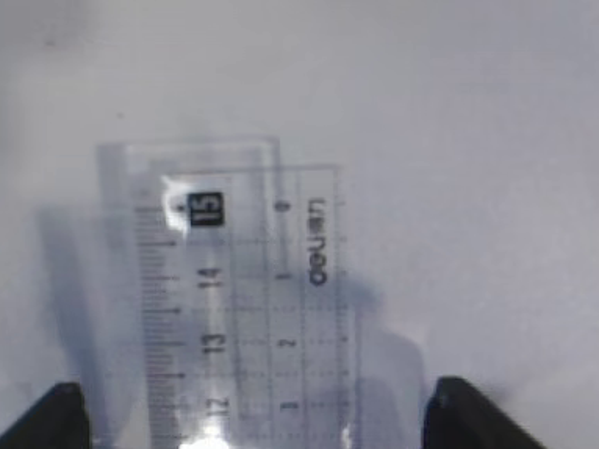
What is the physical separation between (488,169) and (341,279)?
0.029 meters

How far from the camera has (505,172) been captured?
123 mm

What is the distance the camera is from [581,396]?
0.129m

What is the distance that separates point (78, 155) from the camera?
0.397 ft

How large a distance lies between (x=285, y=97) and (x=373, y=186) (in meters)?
0.020

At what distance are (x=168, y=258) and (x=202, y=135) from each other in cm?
2.2

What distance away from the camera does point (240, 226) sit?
10.9 centimetres

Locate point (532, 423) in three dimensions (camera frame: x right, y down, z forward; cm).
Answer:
(3.8, 3.3, 12.9)

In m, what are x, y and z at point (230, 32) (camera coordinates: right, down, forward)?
(-0.011, -0.030, 0.119)

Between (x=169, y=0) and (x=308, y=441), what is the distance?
71mm

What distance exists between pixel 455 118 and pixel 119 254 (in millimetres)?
58

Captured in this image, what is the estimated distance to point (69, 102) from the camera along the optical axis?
120mm

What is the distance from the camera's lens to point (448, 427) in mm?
104

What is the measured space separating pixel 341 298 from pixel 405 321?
17 mm

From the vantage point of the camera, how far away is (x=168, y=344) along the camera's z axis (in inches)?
4.53

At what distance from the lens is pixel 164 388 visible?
116mm

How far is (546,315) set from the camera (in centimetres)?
12.7

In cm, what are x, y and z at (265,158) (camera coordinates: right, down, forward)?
(-0.5, -1.0, 12.2)
